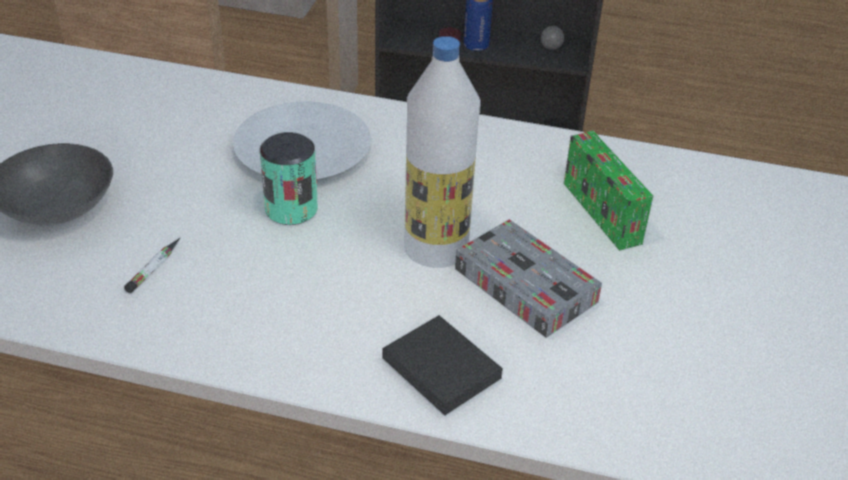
Taking depth into account, what's the distance between the bowl at (53, 183) and the marker at (150, 267)?
Options: 0.25 meters | 0.38 meters
0.25 meters
Taking depth into account, what's the distance between the box at (607, 190) and the spot at pixel (575, 62)?
Options: 0.26 meters | 1.16 meters | 0.55 meters
1.16 meters
Taking depth into account, what's the distance between the can at (289, 178) and the spot at pixel (251, 131)?
Options: 0.24 meters | 0.12 meters
0.24 meters
Taking depth into account, what's the distance between the spot at pixel (49, 203) and the spot at pixel (501, 435)?
Options: 0.72 meters | 1.21 meters
0.72 meters
Taking depth into account, what's the distance between the spot at pixel (410, 190) and the spot at pixel (471, 133)?
Options: 0.12 meters | 0.07 meters
0.12 meters
Depth to the box at (607, 190), please.
Options: 1.37 meters | 0.72 meters
1.37 meters
